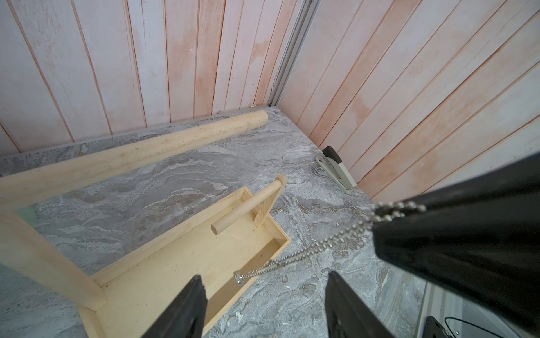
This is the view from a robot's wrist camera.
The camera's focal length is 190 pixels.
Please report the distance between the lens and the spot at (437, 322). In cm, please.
Around 41.6 centimetres.
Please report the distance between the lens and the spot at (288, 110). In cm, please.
Around 75.9 centimetres.
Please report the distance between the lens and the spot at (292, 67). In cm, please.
Around 68.0 centimetres.
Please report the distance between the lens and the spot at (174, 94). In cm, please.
Around 47.8 centimetres.
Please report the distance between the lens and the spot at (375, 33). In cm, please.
Around 50.9 centimetres.
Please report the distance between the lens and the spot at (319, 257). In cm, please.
Around 42.3 centimetres.
